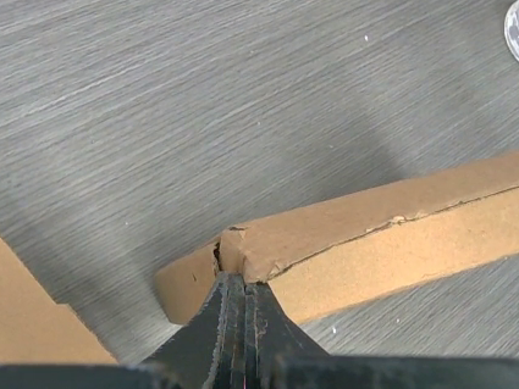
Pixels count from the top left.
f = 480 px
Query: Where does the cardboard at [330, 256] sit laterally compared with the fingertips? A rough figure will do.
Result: Right by 30 millimeters.
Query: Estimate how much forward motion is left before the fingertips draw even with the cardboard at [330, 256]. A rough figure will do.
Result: About 18 millimeters.
